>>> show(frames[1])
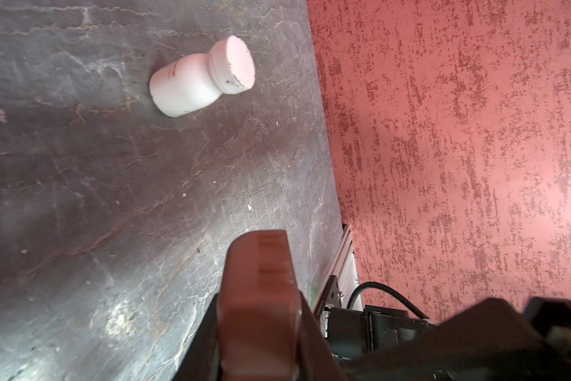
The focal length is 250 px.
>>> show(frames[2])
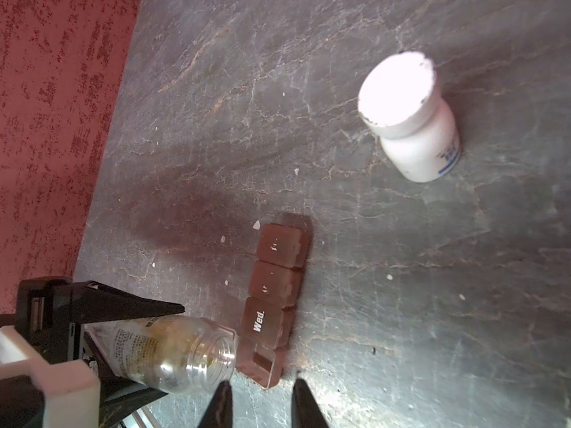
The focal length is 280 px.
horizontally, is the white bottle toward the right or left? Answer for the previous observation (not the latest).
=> left
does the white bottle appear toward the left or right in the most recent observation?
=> right
